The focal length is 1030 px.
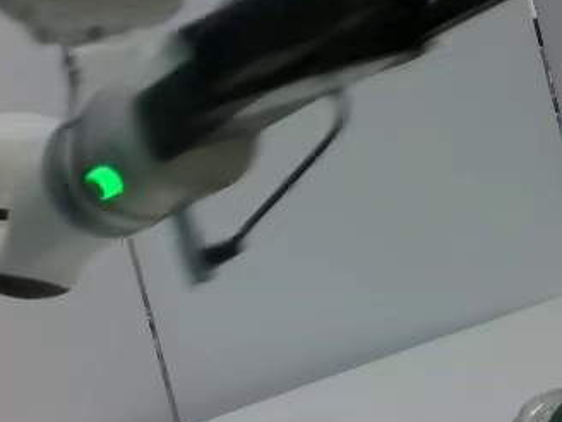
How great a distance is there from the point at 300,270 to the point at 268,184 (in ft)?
0.261

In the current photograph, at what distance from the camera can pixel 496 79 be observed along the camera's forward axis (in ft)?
3.079

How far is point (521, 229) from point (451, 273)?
0.264ft

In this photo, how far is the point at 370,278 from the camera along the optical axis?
36.04 inches

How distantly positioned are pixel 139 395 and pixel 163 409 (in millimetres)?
23

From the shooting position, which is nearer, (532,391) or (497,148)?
(532,391)

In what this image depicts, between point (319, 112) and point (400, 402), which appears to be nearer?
point (400, 402)

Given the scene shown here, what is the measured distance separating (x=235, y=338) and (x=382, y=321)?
0.132 m

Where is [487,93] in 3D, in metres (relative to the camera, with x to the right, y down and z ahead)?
(0.189, -0.108, 0.937)

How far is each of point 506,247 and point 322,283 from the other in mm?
178

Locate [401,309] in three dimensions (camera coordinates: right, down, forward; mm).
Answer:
(108, 88, 923)

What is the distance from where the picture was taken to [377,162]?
0.914 meters

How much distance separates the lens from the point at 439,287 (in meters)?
0.931

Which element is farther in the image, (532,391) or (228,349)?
(228,349)

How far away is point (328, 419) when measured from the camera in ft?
2.539

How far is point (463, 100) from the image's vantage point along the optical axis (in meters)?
0.932

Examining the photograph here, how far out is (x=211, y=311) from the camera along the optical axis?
0.883m

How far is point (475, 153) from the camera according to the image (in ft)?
3.071

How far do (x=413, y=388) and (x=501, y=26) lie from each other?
354 millimetres

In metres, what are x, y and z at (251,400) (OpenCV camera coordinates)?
(-0.025, 0.160, 0.892)

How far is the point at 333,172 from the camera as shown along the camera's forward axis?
35.61 inches
